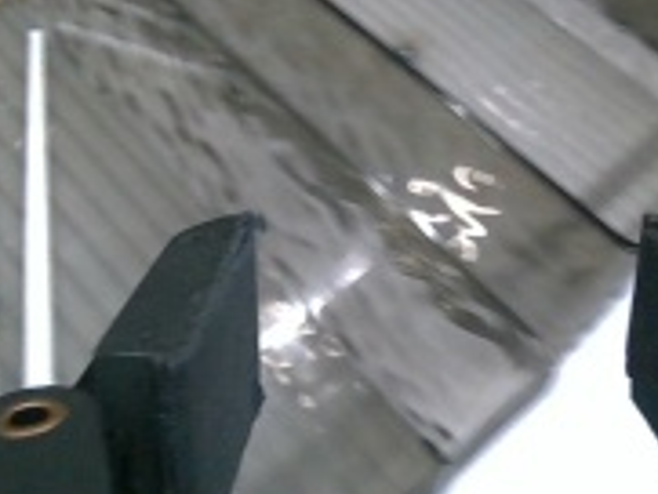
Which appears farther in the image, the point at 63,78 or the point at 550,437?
the point at 63,78

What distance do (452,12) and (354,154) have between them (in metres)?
0.124

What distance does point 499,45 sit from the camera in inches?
13.26

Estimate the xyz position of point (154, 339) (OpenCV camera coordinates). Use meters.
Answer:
(-0.016, 0.008, 0.073)

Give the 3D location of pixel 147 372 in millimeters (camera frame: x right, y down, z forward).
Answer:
(-16, 11, 71)

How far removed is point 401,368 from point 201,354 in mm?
159

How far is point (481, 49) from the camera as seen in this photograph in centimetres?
33.3

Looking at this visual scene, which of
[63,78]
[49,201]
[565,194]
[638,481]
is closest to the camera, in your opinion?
[565,194]

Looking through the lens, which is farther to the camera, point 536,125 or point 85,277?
point 536,125

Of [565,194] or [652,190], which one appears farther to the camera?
[652,190]

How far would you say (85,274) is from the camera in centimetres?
24.9

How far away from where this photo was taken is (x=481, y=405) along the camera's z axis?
0.668 feet

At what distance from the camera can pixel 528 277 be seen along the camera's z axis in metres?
0.223

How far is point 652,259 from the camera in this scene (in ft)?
0.301

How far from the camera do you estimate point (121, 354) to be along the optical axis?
0.233 feet

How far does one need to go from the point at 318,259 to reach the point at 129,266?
0.062 m

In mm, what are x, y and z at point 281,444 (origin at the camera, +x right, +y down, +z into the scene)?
(-13, 57, 229)

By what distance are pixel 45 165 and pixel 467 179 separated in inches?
5.60

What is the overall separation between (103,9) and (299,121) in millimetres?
96

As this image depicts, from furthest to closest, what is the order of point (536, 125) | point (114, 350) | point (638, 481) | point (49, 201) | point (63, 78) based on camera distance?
1. point (536, 125)
2. point (63, 78)
3. point (49, 201)
4. point (638, 481)
5. point (114, 350)

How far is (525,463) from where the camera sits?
23.7 centimetres

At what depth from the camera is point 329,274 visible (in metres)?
0.234

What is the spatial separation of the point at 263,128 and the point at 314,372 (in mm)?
77
